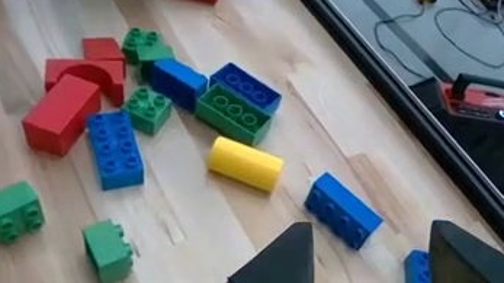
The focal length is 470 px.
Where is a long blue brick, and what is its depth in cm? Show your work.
Pixel: (337, 206)
Edge pixels: (313, 186), (369, 235)
Span in pixels = sqrt((369 - 313)^2 + (235 - 186)^2) = 74 px
True span ≈ 6.3 cm
Depth = focal length * true span / span in pixels = 470 * 6.3 / 74 = 40.0 cm
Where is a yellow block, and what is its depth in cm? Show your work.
Pixel: (244, 163)
Edge pixels: (210, 152), (277, 176)
Span in pixels = sqrt((277 - 210)^2 + (176 - 152)^2) = 71 px
True span ≈ 5.9 cm
Depth = focal length * true span / span in pixels = 470 * 5.9 / 71 = 39.1 cm
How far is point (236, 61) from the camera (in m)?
0.511
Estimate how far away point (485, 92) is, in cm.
147.5
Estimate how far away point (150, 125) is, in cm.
40.7
